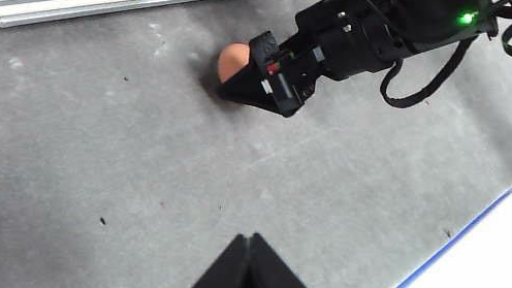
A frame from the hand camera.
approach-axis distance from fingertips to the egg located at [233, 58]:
29.7cm
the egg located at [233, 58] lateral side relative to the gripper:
left
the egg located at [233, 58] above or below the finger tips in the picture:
above
